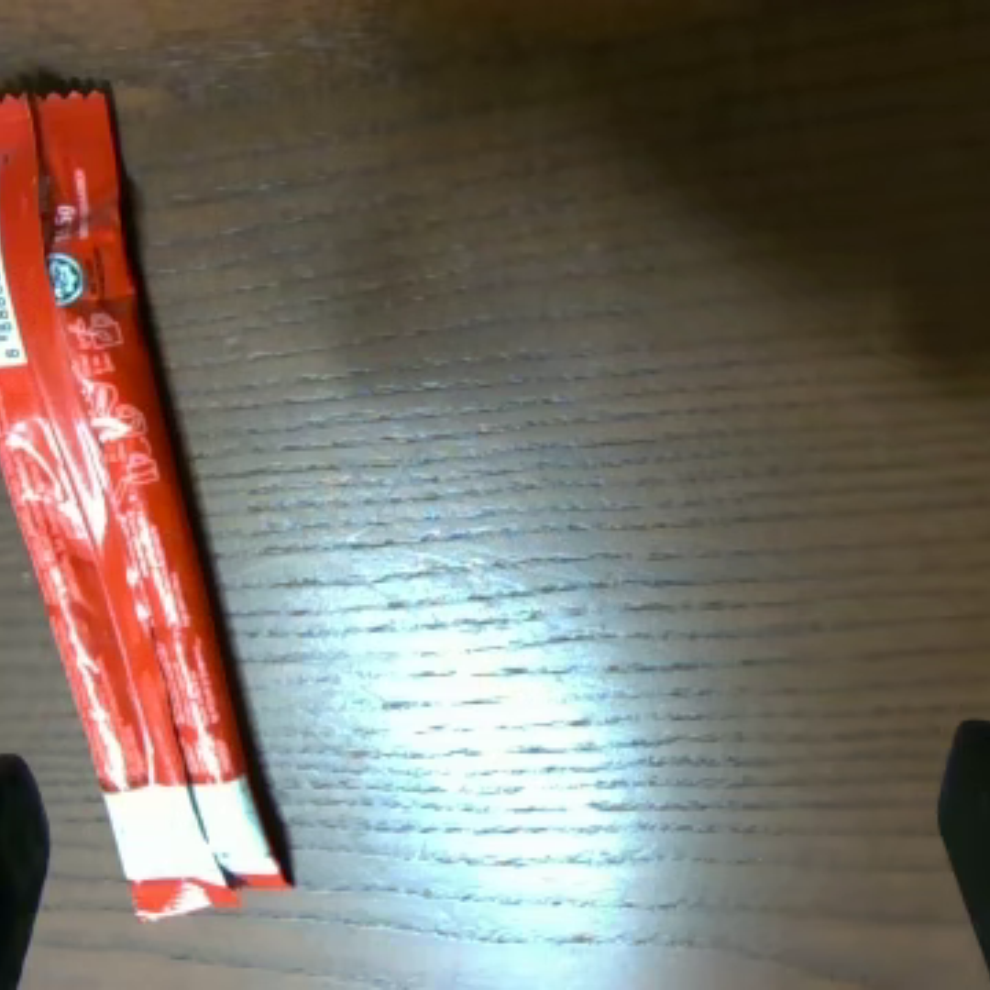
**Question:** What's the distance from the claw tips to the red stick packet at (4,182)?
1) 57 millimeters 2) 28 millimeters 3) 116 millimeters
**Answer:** 3) 116 millimeters

